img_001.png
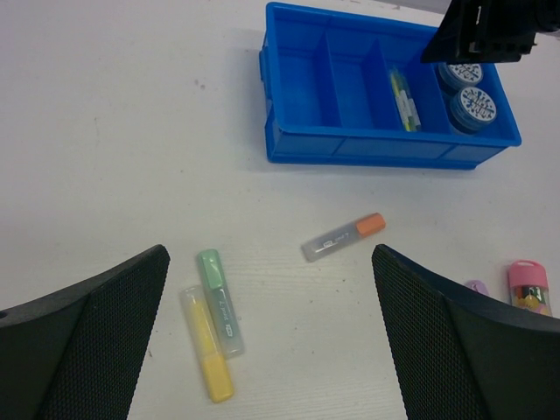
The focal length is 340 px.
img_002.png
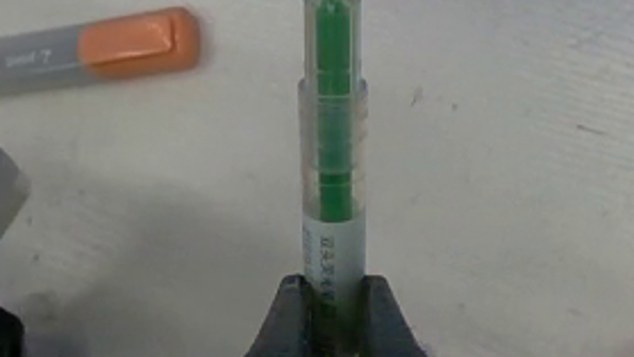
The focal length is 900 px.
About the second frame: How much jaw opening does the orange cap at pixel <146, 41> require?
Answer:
Approximately 2.2 centimeters.
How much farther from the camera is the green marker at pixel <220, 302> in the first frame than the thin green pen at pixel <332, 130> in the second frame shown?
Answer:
24.0 centimeters.
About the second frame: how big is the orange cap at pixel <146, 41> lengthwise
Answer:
Approximately 4.9 centimeters.
